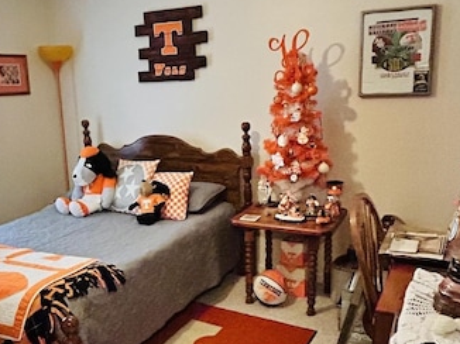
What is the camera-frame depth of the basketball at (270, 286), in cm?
310.7
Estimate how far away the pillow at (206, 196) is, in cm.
348.6
